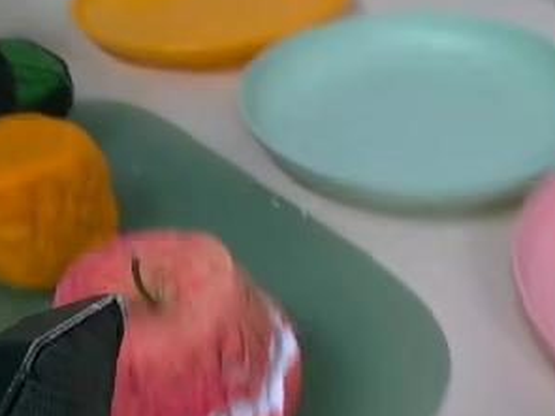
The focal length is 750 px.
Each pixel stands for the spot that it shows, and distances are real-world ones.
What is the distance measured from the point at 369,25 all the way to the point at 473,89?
0.087 m

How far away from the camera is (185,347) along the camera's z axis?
0.201 m

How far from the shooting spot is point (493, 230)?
34.1 cm

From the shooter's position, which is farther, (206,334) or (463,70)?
(463,70)

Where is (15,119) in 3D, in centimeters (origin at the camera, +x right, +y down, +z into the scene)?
(-11.0, -3.7, 32.2)

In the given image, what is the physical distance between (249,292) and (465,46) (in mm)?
309

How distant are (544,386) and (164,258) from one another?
147 mm

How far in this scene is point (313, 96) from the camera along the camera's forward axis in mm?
457

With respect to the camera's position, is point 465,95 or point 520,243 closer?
point 520,243

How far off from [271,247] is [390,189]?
63 millimetres

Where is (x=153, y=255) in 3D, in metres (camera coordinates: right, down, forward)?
(-0.038, 0.014, 0.227)

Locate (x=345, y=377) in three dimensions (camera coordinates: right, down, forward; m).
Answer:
(0.025, 0.063, 0.271)

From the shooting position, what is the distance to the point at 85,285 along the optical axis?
0.220 metres

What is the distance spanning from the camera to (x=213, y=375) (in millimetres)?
202

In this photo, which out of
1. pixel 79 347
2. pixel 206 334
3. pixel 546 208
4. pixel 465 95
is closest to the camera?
pixel 79 347

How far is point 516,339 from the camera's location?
285 mm

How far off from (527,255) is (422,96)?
16.6 cm

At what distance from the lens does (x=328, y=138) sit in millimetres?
416

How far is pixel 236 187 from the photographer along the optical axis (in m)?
0.382

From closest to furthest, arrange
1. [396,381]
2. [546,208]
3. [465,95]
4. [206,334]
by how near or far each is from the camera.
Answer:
[206,334] → [396,381] → [546,208] → [465,95]

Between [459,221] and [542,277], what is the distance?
5.7 centimetres

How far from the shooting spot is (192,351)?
201 millimetres

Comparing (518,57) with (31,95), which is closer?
(31,95)
